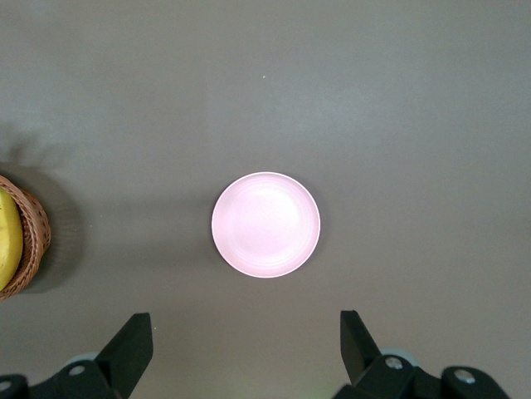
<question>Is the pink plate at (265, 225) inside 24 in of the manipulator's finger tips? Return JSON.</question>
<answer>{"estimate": true}</answer>
